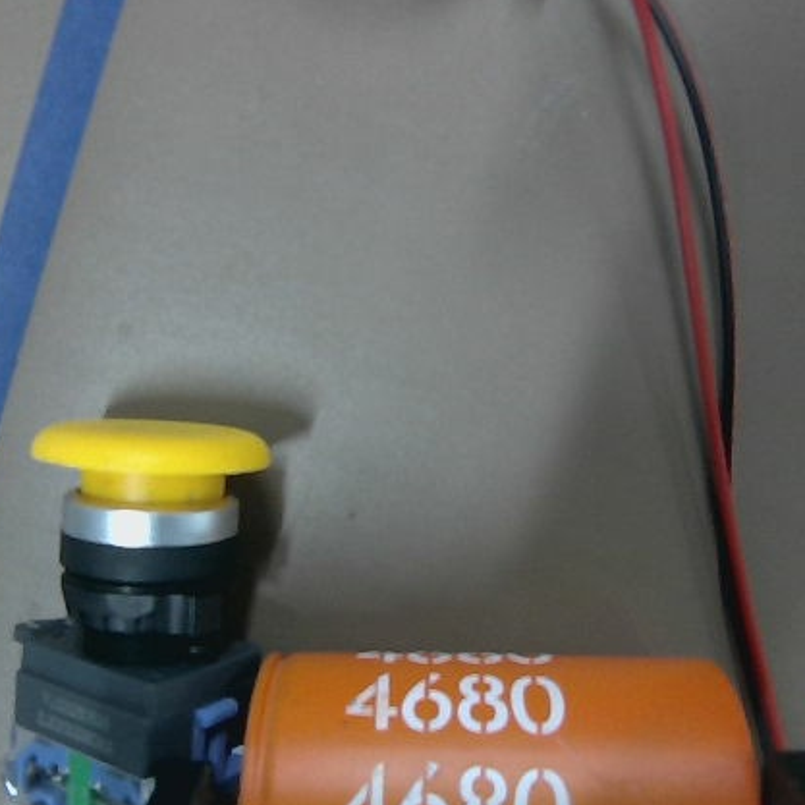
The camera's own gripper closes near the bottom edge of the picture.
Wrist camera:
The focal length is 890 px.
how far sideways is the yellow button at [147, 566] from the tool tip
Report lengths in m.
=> 0.054 m left
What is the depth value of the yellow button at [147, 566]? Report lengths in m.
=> 0.142 m
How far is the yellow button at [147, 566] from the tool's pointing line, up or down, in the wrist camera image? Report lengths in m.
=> 0.042 m up
